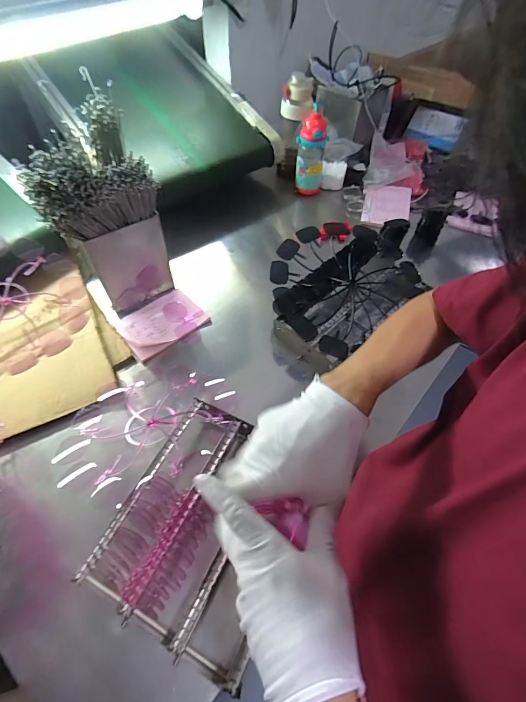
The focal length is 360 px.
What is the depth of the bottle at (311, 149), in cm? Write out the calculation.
Endpoints: (315, 102), (303, 196)
True size ≈ 26.5 cm
Size in the image = √((315 − 303)² + (196 − 102)²) = 95 px
Distance = focal length × true size / size in the image = 360 × 26.5 / 95 = 100.4 cm
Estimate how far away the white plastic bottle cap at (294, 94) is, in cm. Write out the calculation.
Endpoints: (302, 72), (293, 121)
True size ≈ 13.4 cm
Size in the image = √((302 − 293)² + (121 − 72)²) = 50 px
Distance = focal length × true size / size in the image = 360 × 13.4 / 50 = 96.5 cm
